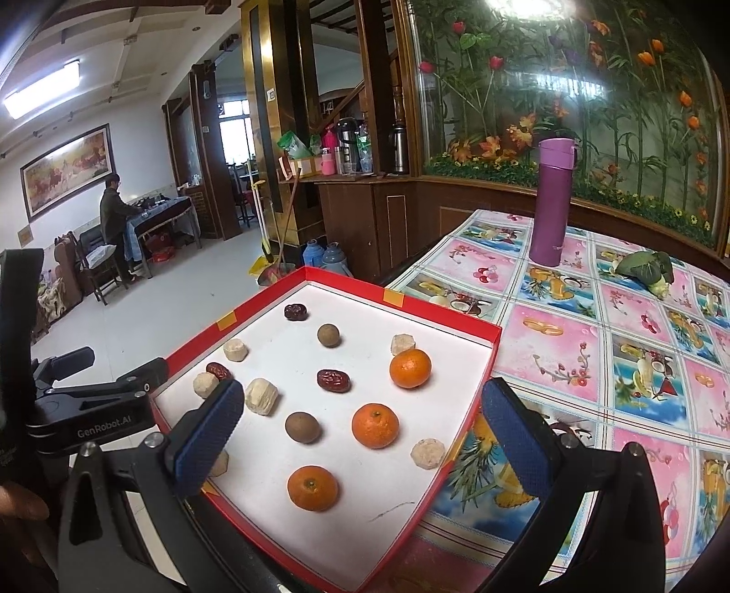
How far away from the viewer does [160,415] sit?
192 mm

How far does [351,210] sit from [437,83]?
0.89 metres

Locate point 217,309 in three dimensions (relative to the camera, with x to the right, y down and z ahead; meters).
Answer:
(-1.061, 0.059, 1.882)

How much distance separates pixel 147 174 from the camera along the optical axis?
10.678 ft

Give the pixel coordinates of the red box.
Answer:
(457, 436)

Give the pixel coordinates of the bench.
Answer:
(639, 365)

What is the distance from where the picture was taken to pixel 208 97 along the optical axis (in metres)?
2.40

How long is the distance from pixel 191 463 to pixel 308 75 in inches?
95.44

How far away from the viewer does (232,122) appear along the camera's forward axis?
3691mm

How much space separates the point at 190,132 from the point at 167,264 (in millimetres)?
2034

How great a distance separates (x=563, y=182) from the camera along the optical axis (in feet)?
1.08

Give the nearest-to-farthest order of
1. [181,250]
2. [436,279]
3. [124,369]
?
[436,279] → [124,369] → [181,250]

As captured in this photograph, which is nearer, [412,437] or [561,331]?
[412,437]

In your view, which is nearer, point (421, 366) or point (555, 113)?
point (421, 366)

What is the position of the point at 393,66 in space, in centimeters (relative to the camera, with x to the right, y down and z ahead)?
(18.9, -141.5, 125.3)

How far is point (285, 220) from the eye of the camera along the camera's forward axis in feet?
6.85

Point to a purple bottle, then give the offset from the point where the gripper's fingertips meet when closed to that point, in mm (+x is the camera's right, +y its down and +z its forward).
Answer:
[552, 203], offset (306, -194, 227)

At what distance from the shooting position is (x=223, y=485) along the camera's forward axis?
15.6cm

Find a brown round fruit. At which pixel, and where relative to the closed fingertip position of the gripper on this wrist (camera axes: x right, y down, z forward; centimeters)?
[303, 428], offset (-4.3, 5.3, 5.2)

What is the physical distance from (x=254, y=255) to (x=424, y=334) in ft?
8.92

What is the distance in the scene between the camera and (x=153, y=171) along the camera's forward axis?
3.33m

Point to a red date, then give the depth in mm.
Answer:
(334, 381), 225 mm
